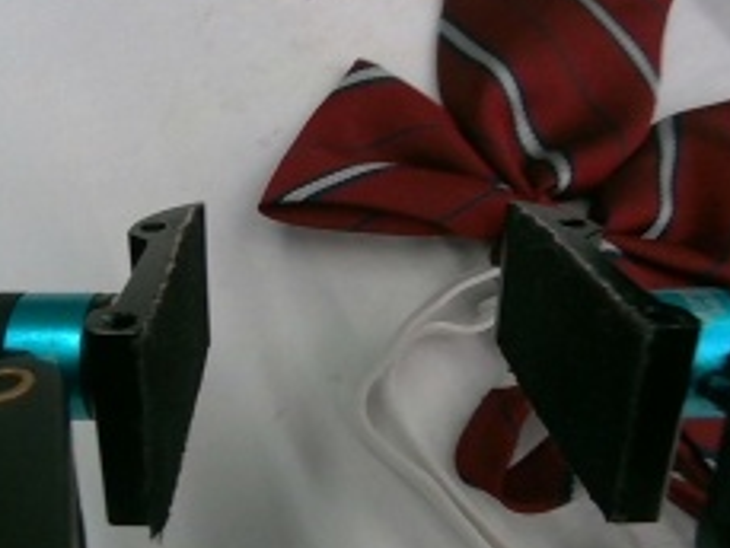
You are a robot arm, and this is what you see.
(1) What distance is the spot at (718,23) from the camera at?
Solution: Roughly 21.1 cm from the viewpoint.
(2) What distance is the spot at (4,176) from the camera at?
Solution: Roughly 15.4 cm from the viewpoint.
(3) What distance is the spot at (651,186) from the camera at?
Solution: Roughly 16.8 cm from the viewpoint.
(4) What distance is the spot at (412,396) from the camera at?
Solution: Roughly 14.8 cm from the viewpoint.
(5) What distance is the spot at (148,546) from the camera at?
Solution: Roughly 12.9 cm from the viewpoint.
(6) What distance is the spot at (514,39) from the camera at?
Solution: Roughly 18.5 cm from the viewpoint.
